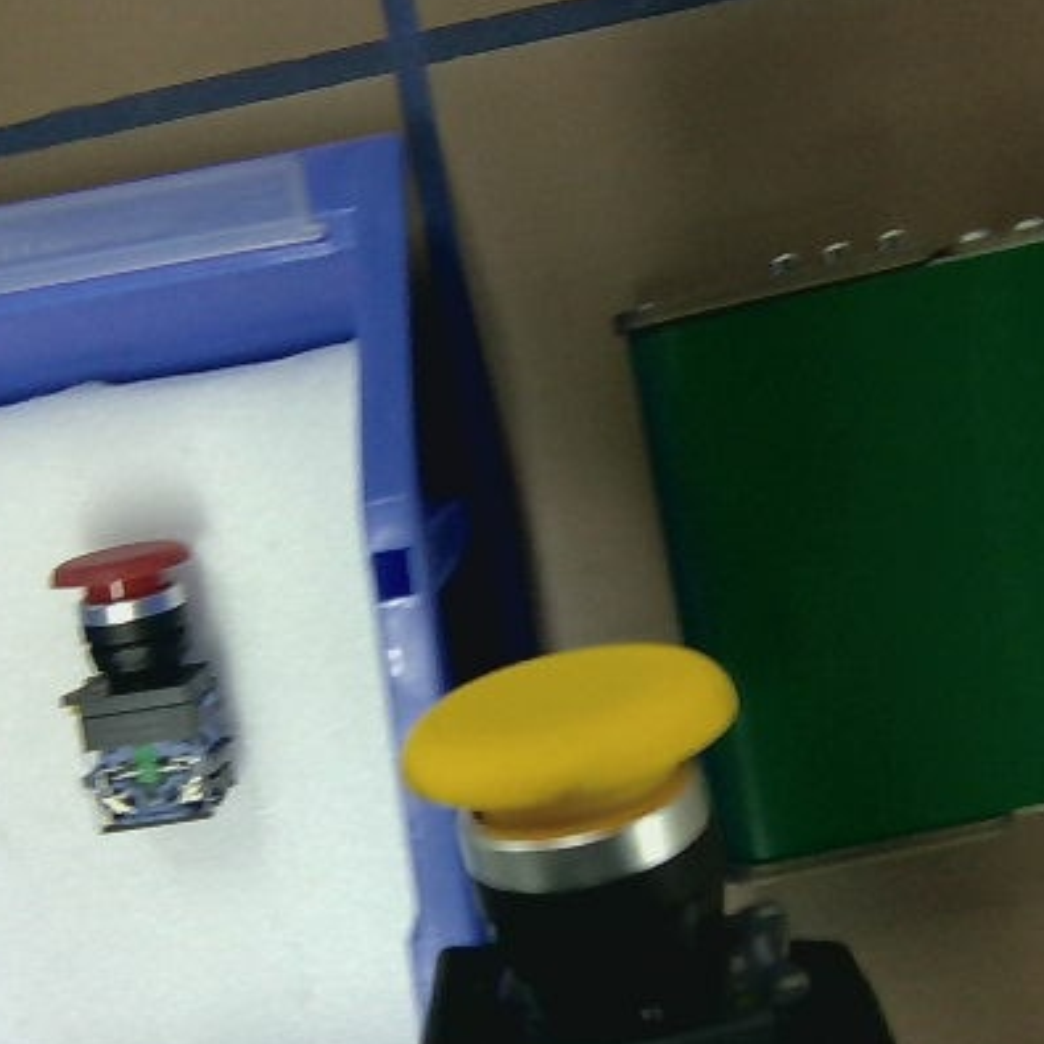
<question>What is the distance between the camera and the white foam?
A: 63.1 centimeters
B: 24.5 centimeters
C: 101.3 centimeters
D: 39.3 centimeters</question>
<answer>D</answer>
<question>What is the distance between the camera and the yellow button?
A: 7.4 centimeters
B: 15.0 centimeters
C: 3.6 centimeters</question>
<answer>B</answer>
<question>If you measured straight from the white foam near 173,979 to the yellow button near 572,741 with a ruler, what would you get?
A: 29.5 centimeters
B: 67.3 centimeters
C: 44.6 centimeters
D: 19.6 centimeters</question>
<answer>A</answer>
<question>Compute the real length of the yellow button.
A: 4.3 centimeters
B: 8.8 centimeters</question>
<answer>A</answer>
